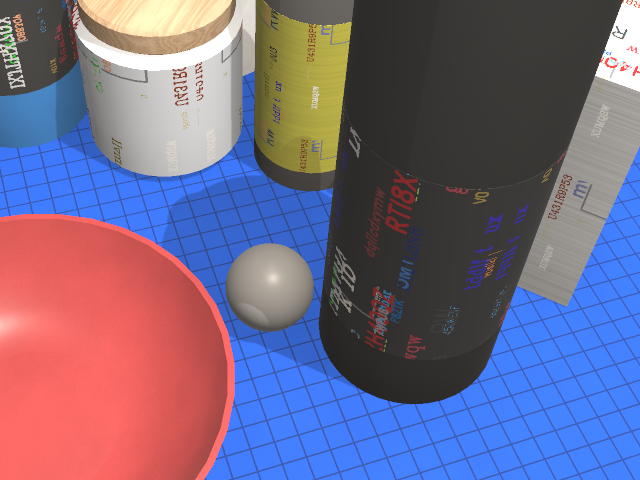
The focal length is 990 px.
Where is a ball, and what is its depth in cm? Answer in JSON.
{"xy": [269, 287], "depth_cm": 46.1}
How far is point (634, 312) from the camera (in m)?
0.51
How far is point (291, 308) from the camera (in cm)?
46.6
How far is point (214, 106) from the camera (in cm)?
51.8
